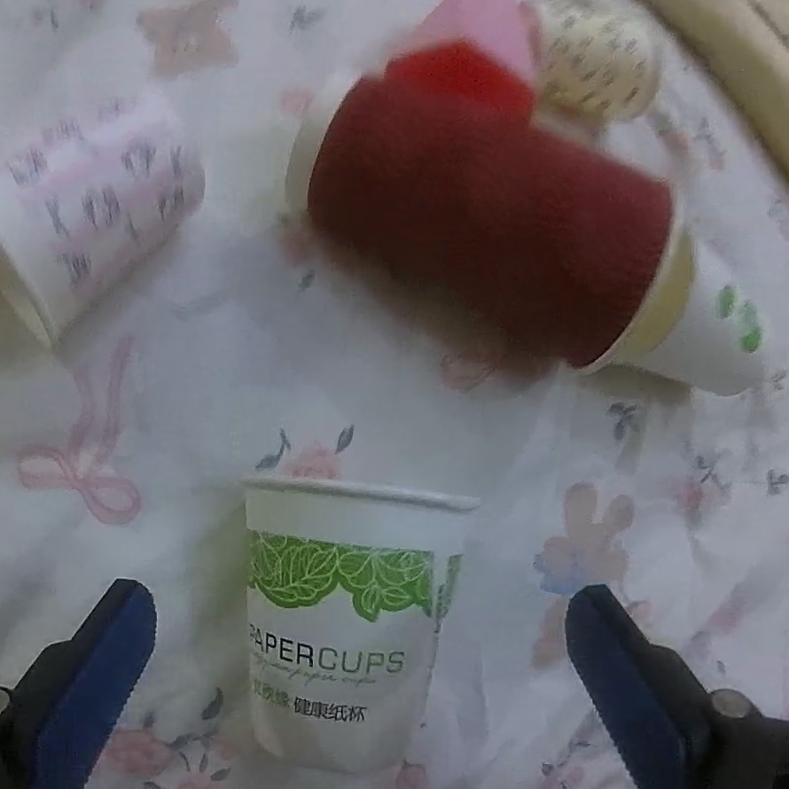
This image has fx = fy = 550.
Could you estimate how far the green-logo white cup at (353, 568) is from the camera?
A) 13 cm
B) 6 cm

A

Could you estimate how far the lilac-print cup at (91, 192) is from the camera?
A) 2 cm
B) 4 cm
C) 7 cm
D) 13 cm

D

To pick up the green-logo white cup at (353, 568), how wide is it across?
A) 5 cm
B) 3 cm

A

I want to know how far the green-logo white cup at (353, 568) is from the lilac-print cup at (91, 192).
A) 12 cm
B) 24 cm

A

